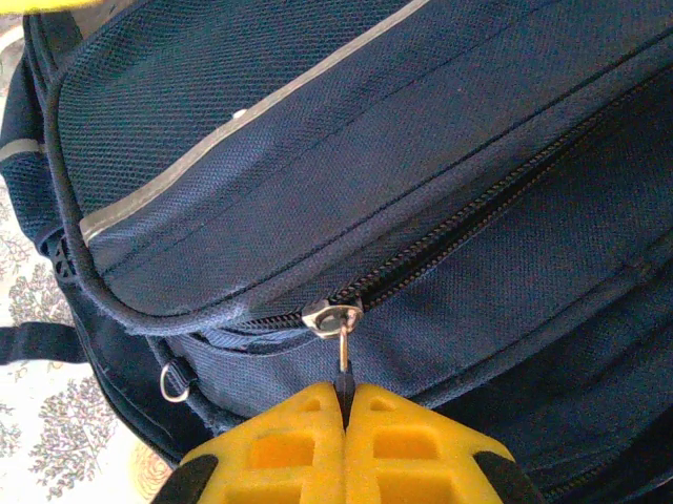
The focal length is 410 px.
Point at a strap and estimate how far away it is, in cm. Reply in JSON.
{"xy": [34, 340], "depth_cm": 25.1}
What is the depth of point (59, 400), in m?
0.232
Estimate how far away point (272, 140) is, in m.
0.111
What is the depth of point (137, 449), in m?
0.208
